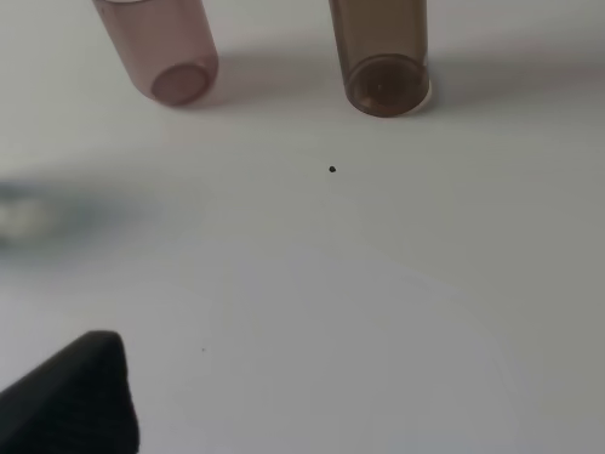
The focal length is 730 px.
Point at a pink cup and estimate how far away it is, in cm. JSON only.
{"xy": [153, 24], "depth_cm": 45.6}
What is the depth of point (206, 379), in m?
0.37
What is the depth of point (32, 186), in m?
0.47
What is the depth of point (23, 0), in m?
0.61
